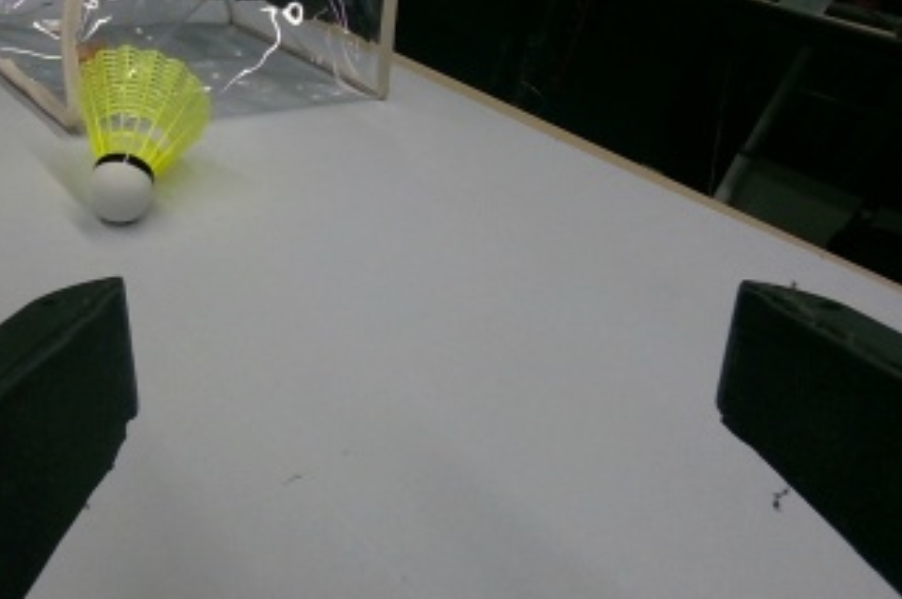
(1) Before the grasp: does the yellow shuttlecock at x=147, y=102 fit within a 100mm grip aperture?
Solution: Yes.
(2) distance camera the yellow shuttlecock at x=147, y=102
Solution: Maybe 0.29m.
